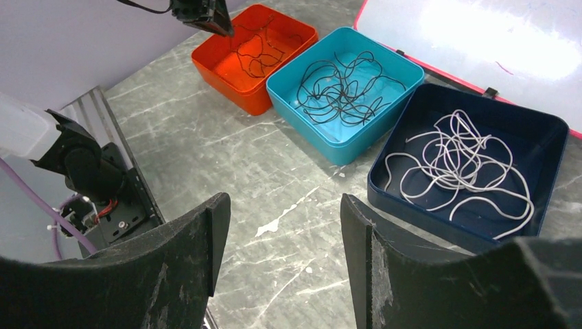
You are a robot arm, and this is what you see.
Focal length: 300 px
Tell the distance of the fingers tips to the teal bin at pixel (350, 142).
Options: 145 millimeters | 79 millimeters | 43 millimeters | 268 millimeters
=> 268 millimeters
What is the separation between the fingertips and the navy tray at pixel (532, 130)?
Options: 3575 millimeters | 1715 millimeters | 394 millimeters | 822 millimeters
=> 394 millimeters
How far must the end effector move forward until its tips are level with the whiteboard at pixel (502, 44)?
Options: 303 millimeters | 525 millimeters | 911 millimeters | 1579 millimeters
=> 303 millimeters
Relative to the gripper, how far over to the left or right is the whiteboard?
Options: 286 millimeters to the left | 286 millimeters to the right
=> 286 millimeters to the right
